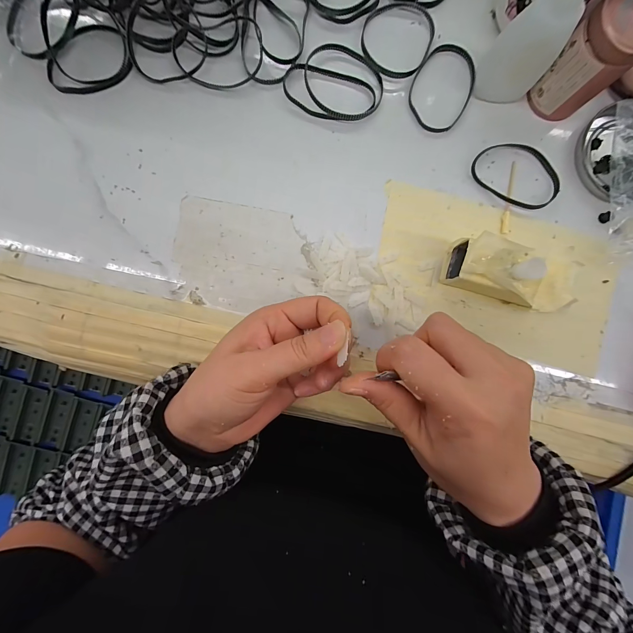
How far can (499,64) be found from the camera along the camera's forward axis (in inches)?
8.59

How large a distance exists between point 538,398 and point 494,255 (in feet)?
0.421

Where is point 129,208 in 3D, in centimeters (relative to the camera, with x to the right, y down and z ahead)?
(-15.0, -8.7, 24.1)

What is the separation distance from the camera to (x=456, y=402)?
13.9 cm

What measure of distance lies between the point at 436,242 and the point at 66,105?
31.6 centimetres

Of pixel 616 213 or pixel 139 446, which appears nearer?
pixel 139 446

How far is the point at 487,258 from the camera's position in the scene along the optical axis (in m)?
0.211

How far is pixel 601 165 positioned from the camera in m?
0.240

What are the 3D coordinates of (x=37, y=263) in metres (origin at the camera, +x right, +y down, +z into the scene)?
(-0.225, -0.043, 0.242)

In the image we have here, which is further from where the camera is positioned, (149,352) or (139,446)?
(149,352)

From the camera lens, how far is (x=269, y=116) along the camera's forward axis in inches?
9.51

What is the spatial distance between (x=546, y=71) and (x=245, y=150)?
0.765ft

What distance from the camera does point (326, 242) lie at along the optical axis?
242mm

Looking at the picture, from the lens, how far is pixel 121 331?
0.770 feet

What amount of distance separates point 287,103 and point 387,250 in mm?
141

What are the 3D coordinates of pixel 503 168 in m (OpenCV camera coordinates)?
(0.152, -0.120, 0.243)

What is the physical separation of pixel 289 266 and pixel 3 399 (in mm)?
619

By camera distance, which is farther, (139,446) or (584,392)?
(584,392)

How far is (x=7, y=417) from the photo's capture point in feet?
1.708

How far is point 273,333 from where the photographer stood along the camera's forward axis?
0.627 ft

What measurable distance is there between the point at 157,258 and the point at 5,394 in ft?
1.734
